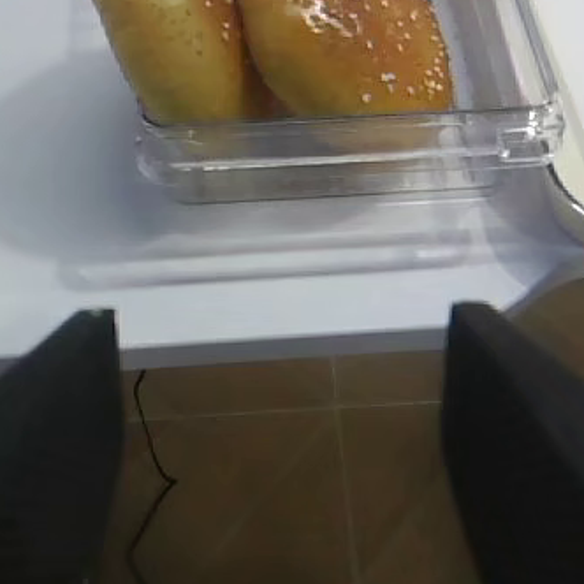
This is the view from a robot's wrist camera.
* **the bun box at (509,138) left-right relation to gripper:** right
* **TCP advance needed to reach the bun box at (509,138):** 16.2 cm
